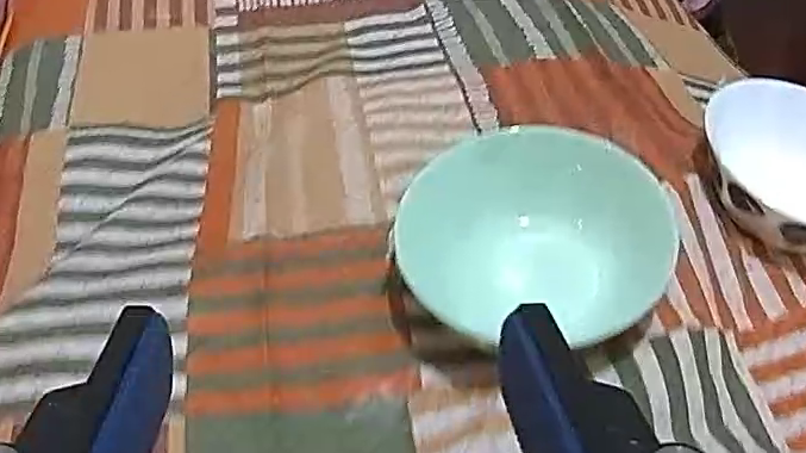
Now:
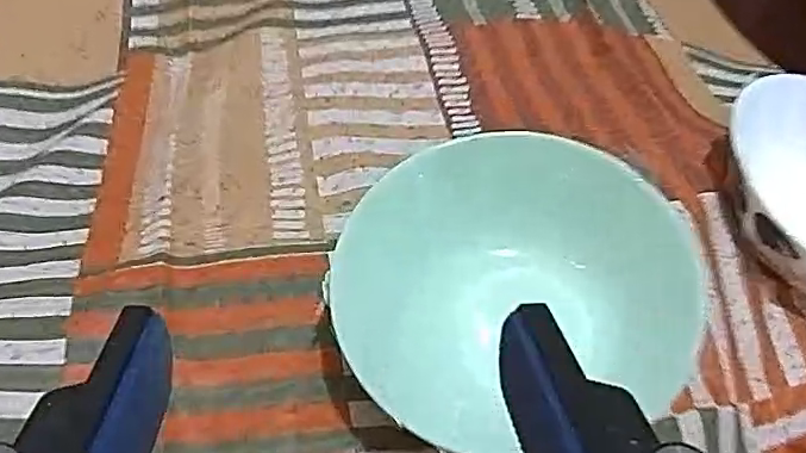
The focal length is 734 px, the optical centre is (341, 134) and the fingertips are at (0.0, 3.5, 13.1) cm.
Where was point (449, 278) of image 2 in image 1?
[487, 234]
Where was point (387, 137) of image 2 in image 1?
[434, 150]
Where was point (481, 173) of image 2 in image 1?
[507, 158]
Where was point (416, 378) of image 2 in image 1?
[465, 298]
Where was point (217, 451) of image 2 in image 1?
[309, 372]
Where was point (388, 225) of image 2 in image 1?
[437, 195]
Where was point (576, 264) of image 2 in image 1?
[585, 226]
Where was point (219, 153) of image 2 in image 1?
[300, 168]
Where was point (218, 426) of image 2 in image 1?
[309, 354]
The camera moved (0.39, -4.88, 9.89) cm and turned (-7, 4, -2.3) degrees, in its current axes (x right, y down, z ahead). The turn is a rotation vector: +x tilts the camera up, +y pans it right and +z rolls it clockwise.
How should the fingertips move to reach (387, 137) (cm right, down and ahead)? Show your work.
In image 1: (434, 150)
Lens distortion: small
With the camera's turn undone = (434, 150) rotated by (7, -4, 2.3) degrees = (384, 63)
Parallax in y = 63 - 137 = -74 px
Pixels from centre = 63 - 134 = -71 px
Depth = (focal length × move down - pixels from centre × move ahead) / parallax = (734 × (-4.88) - (-71) × 9.89) / (-74) = (-3581.92 - (-702.19)) / (-74) = -2879.73 / (-74) = 38.9 cm
Right of the camera = (x - centre x) × depth / focal length = (387 - 341) × 38.9 / 734 = 2.4 cm
Down from the camera = (y - centre y) × depth / focal length = (137 - 134) × 38.9 / 734 = 0.2 cm
Offset = (right, down, depth) - fingertips = (2.4, 0.2, 38.9) - (0.0, 3.5, 13.1) = (2.4, -3.3, 25.8) cm
Is that point where the fingertips would close? no
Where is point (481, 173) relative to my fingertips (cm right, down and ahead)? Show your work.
In image 1: (507, 158)
Lens distortion: small
With the camera's turn undone = (507, 158) rotated by (7, -4, 2.3) degrees = (455, 74)
Parallax in y = 74 - 173 = -99 px
Pixels from centre = 74 - 134 = -60 px
Depth = (focal length × move down - pixels from centre × move ahead) / parallax = (734 × (-4.88) - (-60) × 9.89) / (-99) = (-3581.92 - (-593.4)) / (-99) = -2988.52 / (-99) = 30.2 cm
Right of the camera = (x - centre x) × depth / focal length = (481 - 341) × 30.2 / 734 = 5.8 cm
Down from the camera = (y - centre y) × depth / focal length = (173 - 134) × 30.2 / 734 = 1.6 cm
Offset = (right, down, depth) - fingertips = (5.8, 1.6, 30.2) - (0.0, 3.5, 13.1) = (5.8, -1.9, 17.1) cm
Is that point where the fingertips would close? no
